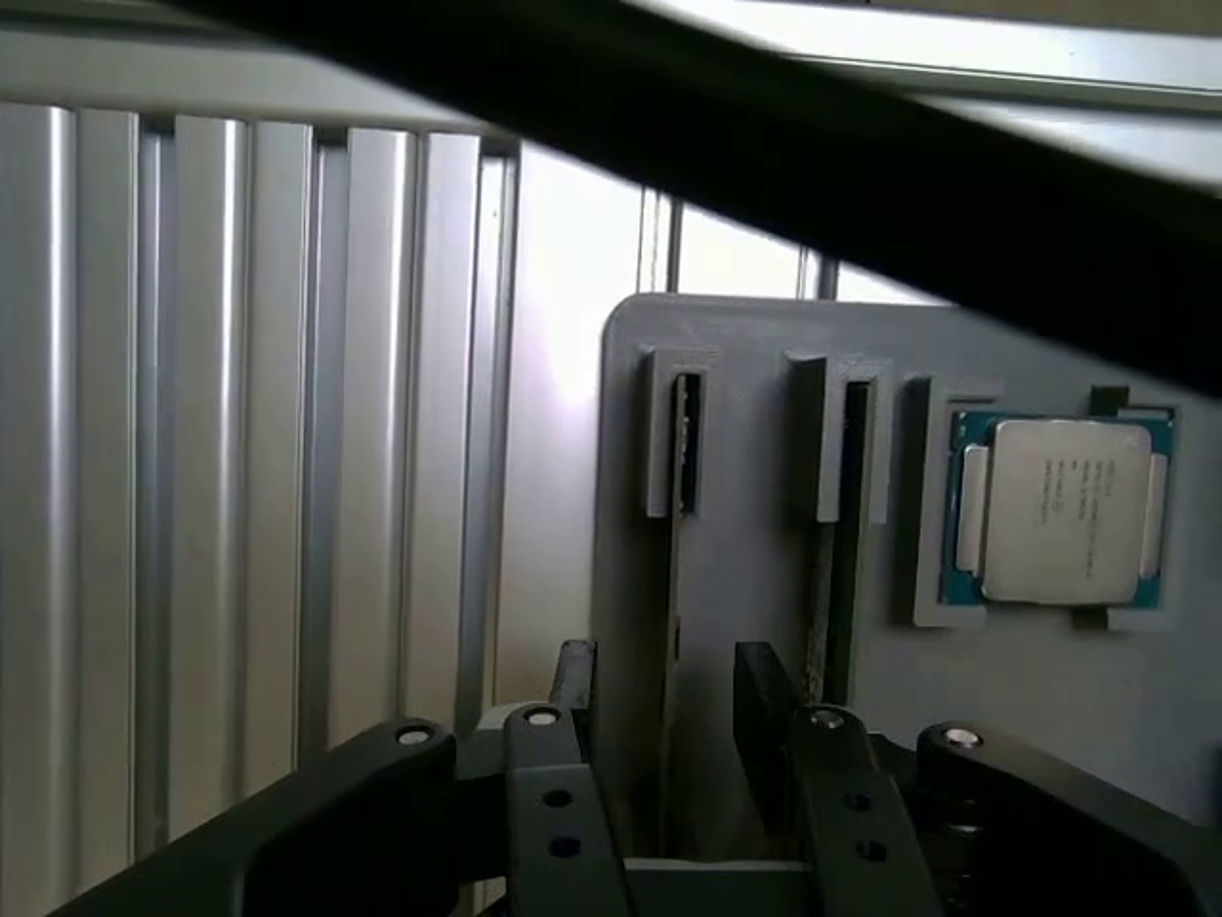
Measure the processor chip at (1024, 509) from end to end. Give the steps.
True span: about 5.1 cm
Edge pixels: (950, 506), (1161, 516)
Span in pixels = sqrt((1161 - 950)^2 + (516 - 506)^2) = 211 px
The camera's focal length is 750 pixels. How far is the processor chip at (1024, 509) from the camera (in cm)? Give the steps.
Distance from the camera = focal length * true span / span in pixels = 750 * 5.1 / 211 = 18.1 cm
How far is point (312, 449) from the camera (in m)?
0.186
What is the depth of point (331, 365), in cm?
18.5
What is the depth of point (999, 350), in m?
0.183
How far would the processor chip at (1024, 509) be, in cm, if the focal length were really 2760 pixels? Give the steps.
Distance from the camera = focal length * true span / span in pixels = 2760 * 5.1 / 211 = 66.7 cm
